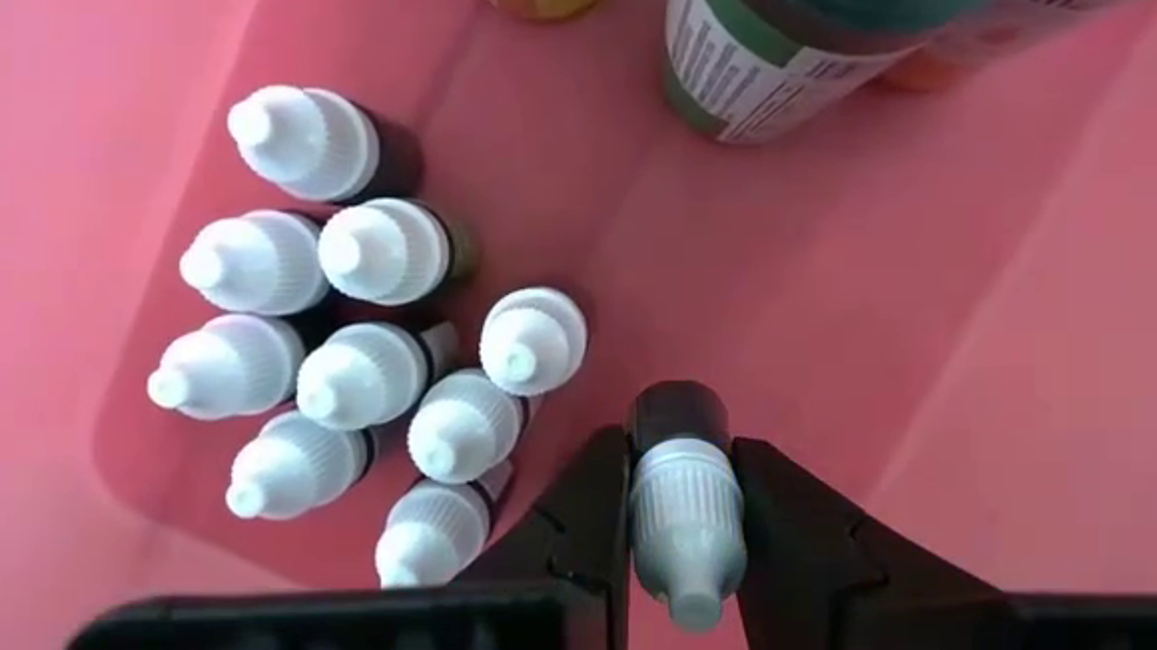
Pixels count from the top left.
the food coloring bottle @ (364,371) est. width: 19 millimetres
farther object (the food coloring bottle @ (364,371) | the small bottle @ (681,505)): the food coloring bottle
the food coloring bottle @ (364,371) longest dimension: 27 millimetres
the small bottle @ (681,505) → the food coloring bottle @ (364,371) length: 64 millimetres
